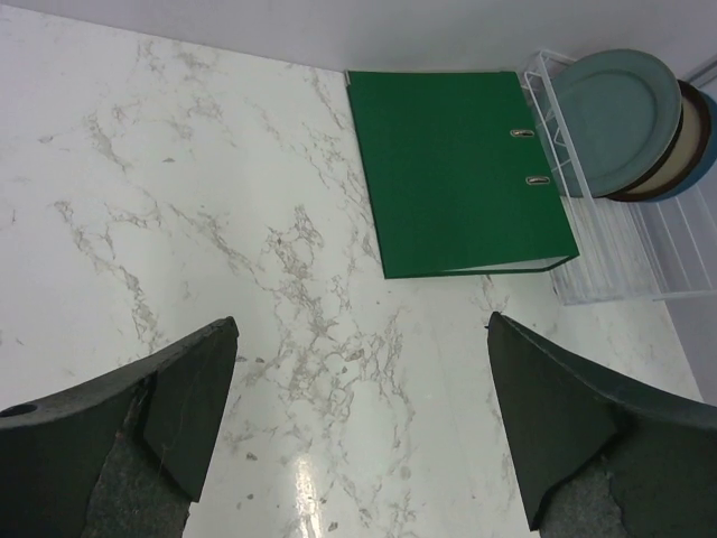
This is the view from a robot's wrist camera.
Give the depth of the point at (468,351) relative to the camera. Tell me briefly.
The point at (468,351) sits about 55.9cm away.

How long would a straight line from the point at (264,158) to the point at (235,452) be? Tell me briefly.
Approximately 32.7cm.

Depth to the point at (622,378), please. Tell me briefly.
8.8cm from the camera.

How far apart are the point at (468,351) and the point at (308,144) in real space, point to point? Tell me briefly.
About 33.5cm apart.

